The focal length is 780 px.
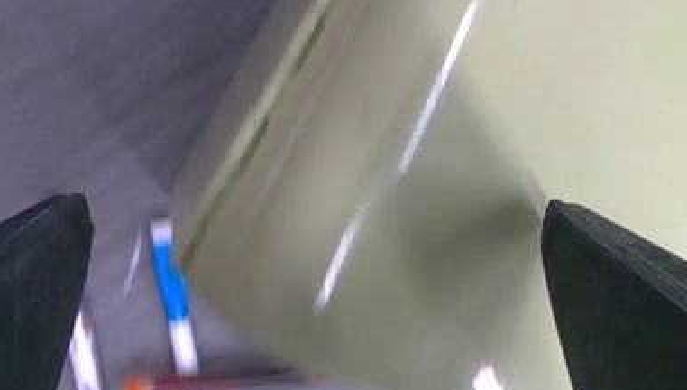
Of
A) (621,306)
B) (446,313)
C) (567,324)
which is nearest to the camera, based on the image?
(621,306)

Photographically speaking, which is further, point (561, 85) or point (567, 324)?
point (561, 85)

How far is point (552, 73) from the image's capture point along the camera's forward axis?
0.158m

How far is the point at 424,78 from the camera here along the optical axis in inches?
5.89

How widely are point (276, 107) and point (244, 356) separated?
212 millimetres

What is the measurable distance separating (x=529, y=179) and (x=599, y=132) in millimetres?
19

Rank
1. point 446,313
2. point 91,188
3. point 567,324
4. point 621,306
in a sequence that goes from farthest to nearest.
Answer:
point 91,188 → point 446,313 → point 567,324 → point 621,306

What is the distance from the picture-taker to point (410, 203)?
15.3 centimetres

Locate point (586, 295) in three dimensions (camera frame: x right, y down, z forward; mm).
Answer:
(39, 16, 128)

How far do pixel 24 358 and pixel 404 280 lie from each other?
0.071 meters

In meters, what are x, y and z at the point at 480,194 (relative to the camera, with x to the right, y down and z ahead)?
(0.027, 0.000, 0.157)

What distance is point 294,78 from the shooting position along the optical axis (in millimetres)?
156

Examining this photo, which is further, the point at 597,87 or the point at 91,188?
the point at 91,188

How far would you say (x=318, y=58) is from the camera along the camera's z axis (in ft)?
0.506

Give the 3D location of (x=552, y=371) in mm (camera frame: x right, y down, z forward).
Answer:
(43, 36, 167)

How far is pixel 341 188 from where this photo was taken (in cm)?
14.9

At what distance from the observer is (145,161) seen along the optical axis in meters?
0.327

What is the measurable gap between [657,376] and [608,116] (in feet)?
0.243

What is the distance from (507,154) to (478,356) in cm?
4.1

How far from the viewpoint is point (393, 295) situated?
155 mm

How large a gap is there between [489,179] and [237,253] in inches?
2.05

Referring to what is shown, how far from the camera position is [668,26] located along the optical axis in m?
0.165

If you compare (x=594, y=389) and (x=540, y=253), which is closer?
(x=594, y=389)
